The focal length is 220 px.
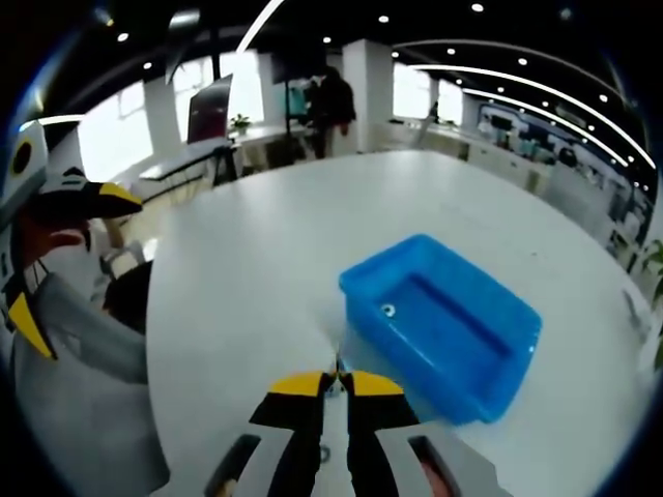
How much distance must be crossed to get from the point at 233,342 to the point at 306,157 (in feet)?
7.423

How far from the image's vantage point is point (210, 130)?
54.7cm

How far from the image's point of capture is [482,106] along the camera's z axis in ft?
11.536

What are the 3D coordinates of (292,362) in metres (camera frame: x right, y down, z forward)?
(-0.037, 0.088, 0.179)

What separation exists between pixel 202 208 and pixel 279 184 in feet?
0.672

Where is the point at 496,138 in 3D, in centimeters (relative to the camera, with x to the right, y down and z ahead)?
(322.3, -249.7, 292.8)

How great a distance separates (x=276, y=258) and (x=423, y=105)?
5406mm

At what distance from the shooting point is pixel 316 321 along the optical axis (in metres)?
0.214

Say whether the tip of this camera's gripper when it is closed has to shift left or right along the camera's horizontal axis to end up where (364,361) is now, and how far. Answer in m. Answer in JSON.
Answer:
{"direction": "right", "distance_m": 0.022}

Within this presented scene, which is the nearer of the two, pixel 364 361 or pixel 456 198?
pixel 364 361

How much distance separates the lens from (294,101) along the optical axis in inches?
50.92

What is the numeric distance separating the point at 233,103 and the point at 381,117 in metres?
2.598

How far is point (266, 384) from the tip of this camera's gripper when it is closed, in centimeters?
8.3

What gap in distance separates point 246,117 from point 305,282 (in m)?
3.113

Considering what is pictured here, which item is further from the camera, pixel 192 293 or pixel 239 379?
pixel 192 293

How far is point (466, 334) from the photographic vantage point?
0.617 feet

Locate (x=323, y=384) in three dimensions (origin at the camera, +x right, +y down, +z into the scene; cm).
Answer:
(-0.5, 5.3, 8.5)

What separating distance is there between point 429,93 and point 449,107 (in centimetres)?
66.1

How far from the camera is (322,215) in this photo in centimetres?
38.2

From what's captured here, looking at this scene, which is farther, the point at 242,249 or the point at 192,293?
the point at 242,249

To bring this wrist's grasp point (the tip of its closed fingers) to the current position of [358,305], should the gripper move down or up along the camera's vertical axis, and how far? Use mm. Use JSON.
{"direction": "up", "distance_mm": 27}

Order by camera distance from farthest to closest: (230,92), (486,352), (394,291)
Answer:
1. (230,92)
2. (394,291)
3. (486,352)

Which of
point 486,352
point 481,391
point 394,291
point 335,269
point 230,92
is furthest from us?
point 230,92

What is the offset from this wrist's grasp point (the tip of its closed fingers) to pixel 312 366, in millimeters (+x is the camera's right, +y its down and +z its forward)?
(-23, 28, 51)

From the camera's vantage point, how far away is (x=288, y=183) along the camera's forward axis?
0.530 meters

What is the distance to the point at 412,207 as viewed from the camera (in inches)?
16.16

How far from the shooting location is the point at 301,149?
203.1 cm
